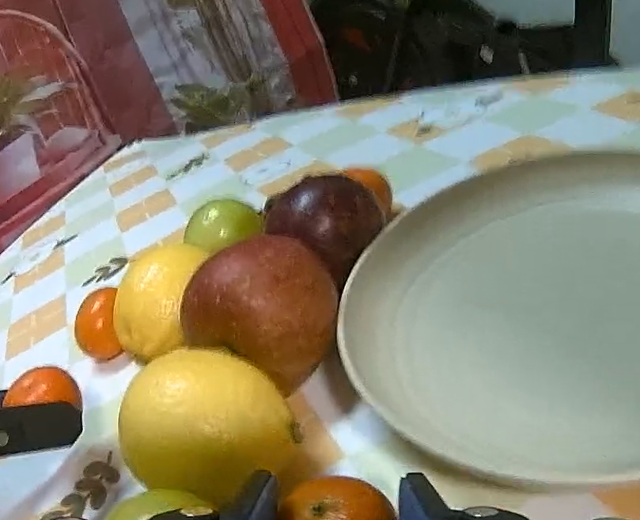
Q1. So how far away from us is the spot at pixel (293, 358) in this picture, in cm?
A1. approximately 22 cm

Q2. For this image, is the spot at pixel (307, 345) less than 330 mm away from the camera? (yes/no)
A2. yes

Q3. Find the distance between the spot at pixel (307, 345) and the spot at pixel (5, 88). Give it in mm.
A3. approximately 931 mm

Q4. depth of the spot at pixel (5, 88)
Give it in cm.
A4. approximately 90 cm

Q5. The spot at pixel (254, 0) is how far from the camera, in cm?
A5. approximately 116 cm

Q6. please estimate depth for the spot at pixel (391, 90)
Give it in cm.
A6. approximately 133 cm

